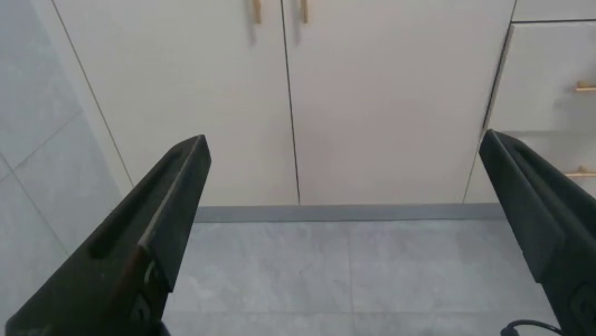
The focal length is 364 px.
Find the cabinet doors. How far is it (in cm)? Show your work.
Pixel: (388, 79)
Edge pixels: (290, 79), (492, 79)
Span in pixels = 492 − 290 = 202 px
True span ≈ 41.7 cm
Distance = focal length × true span / span in pixels = 364 × 41.7 / 202 = 75.1 cm
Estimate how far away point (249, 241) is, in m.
1.007
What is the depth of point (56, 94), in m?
0.691
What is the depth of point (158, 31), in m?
0.680
